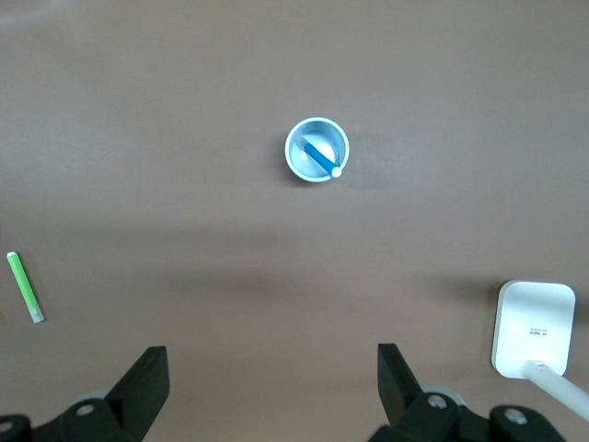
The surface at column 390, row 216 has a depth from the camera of 595 millimetres.
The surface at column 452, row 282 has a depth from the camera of 602 millimetres.
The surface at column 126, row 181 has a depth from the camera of 606 millimetres.
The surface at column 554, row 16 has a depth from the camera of 553 millimetres.
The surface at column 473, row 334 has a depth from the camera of 609 millimetres.
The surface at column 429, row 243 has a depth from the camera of 597 millimetres.
